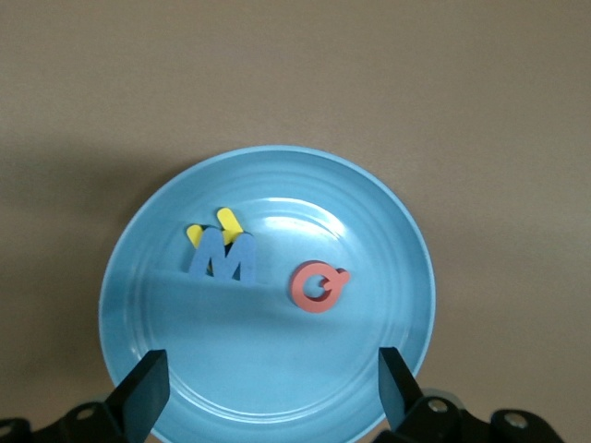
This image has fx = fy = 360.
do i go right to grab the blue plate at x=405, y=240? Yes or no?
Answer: yes
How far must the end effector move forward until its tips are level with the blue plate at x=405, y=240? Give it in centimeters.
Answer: 6.4 centimeters
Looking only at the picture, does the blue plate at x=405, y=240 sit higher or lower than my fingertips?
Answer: higher
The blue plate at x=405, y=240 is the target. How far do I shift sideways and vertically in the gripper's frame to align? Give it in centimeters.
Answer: right 7.9 centimeters / up 4.2 centimeters
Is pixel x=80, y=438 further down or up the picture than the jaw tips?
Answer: down
